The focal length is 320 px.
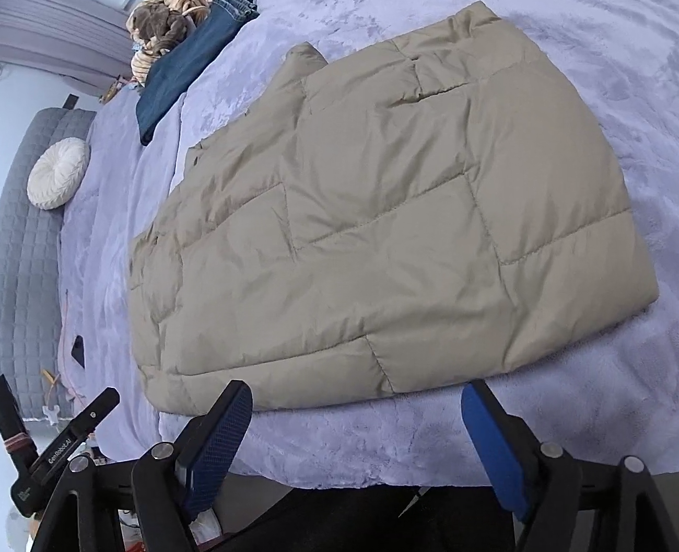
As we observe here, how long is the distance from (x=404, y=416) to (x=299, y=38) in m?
0.50

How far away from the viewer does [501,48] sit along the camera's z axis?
0.530 ft

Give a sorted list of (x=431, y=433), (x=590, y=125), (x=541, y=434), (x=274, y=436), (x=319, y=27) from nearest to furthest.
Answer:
(x=590, y=125)
(x=541, y=434)
(x=431, y=433)
(x=274, y=436)
(x=319, y=27)

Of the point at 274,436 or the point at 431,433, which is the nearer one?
the point at 431,433

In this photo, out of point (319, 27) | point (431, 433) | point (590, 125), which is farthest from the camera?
point (319, 27)

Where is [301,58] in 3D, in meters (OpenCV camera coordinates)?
(-0.041, -0.218, 0.267)

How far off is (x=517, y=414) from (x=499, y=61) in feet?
0.76

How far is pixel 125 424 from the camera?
1.565 ft

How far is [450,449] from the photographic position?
185mm

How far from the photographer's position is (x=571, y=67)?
18.4 cm

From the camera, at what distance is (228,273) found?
0.25 meters

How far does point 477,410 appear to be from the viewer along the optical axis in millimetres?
93

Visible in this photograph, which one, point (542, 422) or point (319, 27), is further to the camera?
point (319, 27)

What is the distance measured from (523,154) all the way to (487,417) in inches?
5.24

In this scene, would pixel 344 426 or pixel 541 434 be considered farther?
pixel 344 426

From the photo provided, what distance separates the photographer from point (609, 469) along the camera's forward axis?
0.174 ft

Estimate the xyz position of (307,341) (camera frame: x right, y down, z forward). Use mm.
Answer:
(-20, 41, 196)

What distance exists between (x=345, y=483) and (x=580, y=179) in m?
0.27

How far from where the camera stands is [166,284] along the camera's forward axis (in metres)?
0.32

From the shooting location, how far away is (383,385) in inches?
7.18

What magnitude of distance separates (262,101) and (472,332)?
285 mm

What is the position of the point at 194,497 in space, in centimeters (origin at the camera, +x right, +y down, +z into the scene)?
(-3.9, 5.7, 6.2)

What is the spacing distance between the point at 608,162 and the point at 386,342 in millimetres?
162
